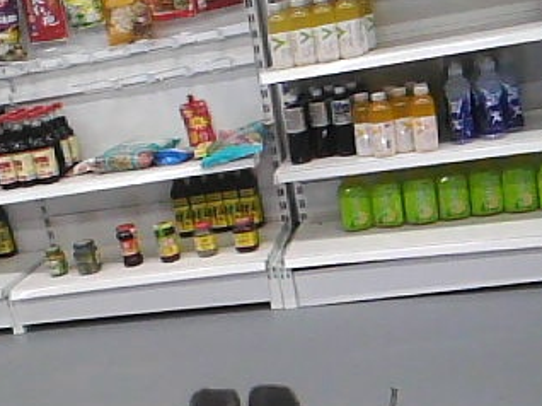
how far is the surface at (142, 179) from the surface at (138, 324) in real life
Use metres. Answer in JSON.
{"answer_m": 0.47}
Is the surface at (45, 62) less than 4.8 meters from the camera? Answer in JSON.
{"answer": true}
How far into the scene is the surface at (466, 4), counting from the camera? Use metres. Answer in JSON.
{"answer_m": 2.58}
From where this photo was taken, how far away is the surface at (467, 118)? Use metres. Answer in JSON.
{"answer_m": 2.45}
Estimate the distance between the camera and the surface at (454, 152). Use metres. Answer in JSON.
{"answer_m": 2.40}
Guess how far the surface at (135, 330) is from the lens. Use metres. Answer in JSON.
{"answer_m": 2.62}
